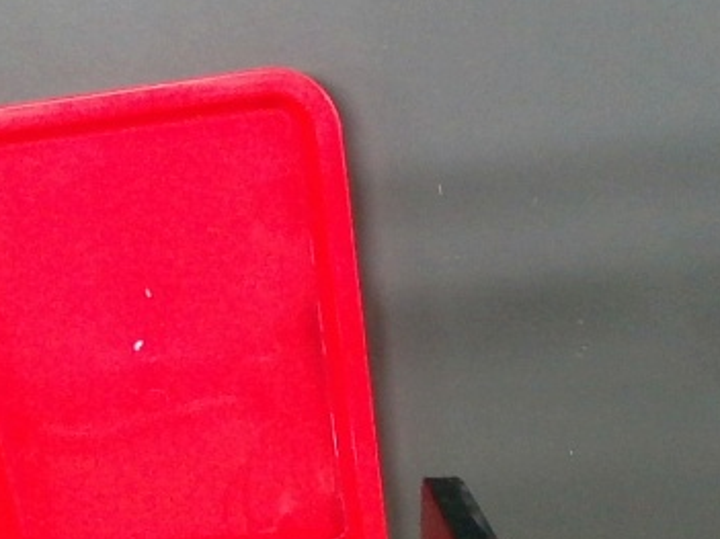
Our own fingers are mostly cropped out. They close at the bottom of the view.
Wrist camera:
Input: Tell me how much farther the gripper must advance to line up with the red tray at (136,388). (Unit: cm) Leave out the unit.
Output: 33.1
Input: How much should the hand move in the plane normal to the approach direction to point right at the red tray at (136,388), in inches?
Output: 2.2 left, 2.6 down
